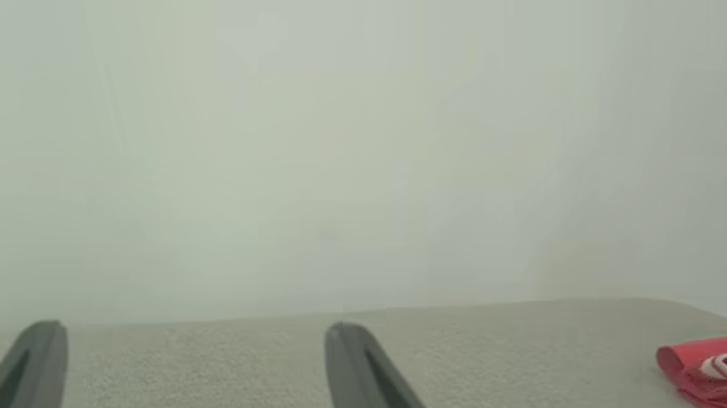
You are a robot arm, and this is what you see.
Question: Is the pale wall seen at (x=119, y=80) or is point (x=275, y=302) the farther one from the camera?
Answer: point (x=275, y=302)

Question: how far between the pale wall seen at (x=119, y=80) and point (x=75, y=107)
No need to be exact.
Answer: 38 mm

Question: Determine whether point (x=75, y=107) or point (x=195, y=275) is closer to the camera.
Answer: point (x=75, y=107)

